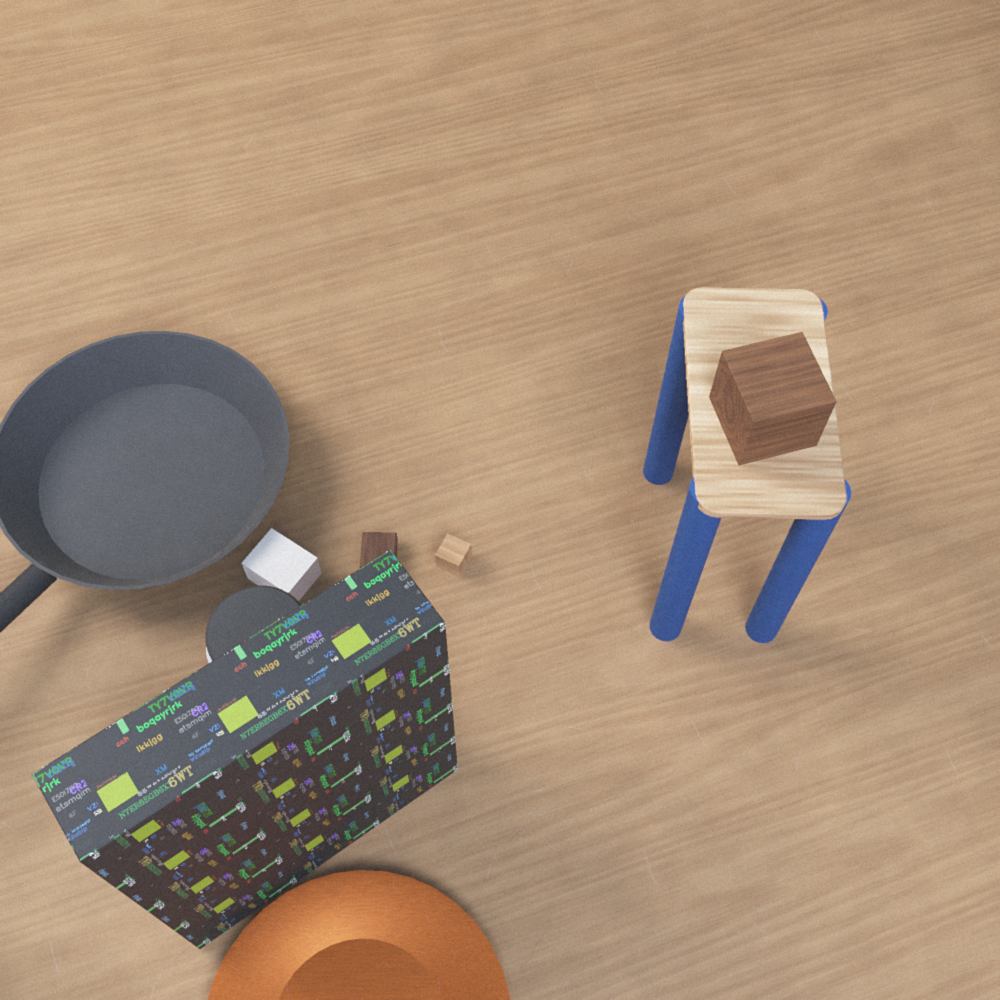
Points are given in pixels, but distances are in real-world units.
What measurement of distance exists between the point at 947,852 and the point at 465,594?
1.330ft

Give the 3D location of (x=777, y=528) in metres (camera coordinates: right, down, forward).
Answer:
(0.228, 0.023, 1.026)

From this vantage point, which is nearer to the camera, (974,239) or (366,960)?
(366,960)

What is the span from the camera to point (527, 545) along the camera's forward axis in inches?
40.05

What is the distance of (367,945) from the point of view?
868 millimetres

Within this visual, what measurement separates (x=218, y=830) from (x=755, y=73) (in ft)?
3.068

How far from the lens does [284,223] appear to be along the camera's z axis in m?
1.173

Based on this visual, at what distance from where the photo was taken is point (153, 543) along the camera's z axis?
1.012m

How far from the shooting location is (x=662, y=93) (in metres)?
1.254

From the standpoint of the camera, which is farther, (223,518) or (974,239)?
(974,239)

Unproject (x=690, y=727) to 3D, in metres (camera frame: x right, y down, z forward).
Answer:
(0.144, 0.172, 0.947)

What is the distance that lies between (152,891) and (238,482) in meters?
0.402

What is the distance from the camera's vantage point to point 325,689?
0.657 meters

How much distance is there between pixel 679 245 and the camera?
1.164 m

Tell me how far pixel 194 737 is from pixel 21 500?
0.450 metres

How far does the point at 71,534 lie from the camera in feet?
3.331

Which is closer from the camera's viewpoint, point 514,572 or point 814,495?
point 814,495

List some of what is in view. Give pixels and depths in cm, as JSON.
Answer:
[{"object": "cube", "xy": [771, 398], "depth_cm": 75.0}, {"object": "box", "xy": [265, 756], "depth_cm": 66.3}]
